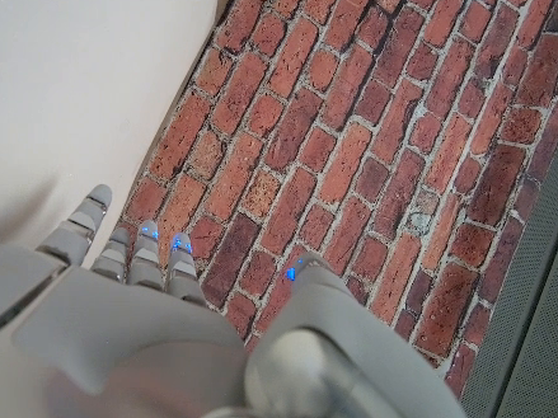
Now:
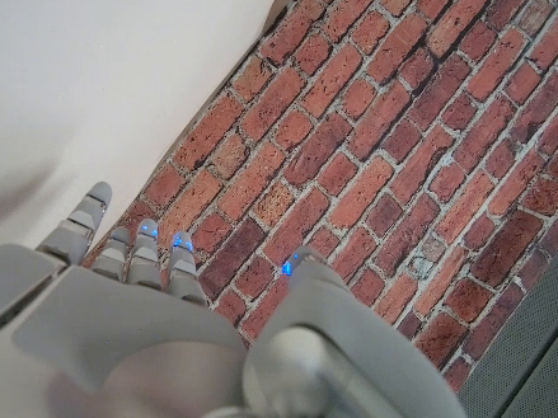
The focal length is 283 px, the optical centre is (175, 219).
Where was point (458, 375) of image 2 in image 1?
[479, 322]
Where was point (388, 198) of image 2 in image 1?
[372, 162]
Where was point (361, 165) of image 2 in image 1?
[339, 135]
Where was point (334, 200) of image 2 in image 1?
[320, 175]
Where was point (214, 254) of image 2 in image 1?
[211, 259]
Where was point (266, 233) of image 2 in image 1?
[259, 225]
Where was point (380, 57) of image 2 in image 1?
[335, 25]
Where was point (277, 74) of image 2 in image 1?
[238, 62]
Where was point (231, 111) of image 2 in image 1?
[199, 109]
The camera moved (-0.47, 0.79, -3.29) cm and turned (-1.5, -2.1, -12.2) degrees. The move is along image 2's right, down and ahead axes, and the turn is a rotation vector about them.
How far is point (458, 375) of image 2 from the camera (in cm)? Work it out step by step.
Same point in image 1: (479, 322)
Lens distortion: small, but non-square pixels can throw off triangulation
Estimated depth ≈ 61.6 cm
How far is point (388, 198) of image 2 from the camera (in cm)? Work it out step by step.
Same point in image 1: (372, 162)
Lens distortion: small
With the camera's turn undone = (372, 162) rotated by (1.5, 2.1, 12.2) degrees = (397, 198)
Parallax in x = 397 - 388 = 9 px, too small to triangulate
Estimated depth ≈ 63.7 cm
